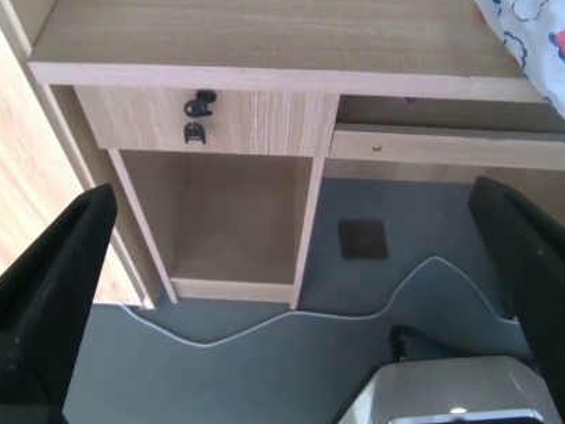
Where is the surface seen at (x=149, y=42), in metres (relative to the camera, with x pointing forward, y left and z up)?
(0.457, 0.137, 0.173)

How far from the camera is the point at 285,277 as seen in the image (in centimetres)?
96.4

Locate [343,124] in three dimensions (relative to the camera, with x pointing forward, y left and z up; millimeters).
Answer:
(547, -71, 103)

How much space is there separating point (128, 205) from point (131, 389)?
1.489 ft

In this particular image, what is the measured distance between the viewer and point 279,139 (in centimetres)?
55.2

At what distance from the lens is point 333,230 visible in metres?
1.179

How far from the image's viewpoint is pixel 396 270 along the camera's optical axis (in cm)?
113.0

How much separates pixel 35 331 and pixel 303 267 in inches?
31.17

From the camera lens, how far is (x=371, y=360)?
101.2 cm

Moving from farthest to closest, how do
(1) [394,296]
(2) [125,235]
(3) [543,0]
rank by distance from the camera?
(1) [394,296] → (2) [125,235] → (3) [543,0]

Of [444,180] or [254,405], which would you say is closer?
[254,405]

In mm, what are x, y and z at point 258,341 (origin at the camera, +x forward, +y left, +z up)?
(1015, 55, -290)

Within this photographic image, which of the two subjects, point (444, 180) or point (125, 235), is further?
point (444, 180)

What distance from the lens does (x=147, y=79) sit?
0.451 m

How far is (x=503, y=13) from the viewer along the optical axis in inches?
17.18

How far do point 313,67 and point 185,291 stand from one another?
69.0 cm

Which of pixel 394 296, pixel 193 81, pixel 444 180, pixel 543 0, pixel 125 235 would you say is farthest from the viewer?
pixel 444 180

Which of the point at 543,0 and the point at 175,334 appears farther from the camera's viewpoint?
the point at 175,334

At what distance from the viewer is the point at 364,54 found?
467 millimetres

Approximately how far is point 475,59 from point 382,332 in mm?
712

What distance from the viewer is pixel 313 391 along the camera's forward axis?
3.175 feet

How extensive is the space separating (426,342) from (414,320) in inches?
2.15

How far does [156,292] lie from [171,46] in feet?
2.140
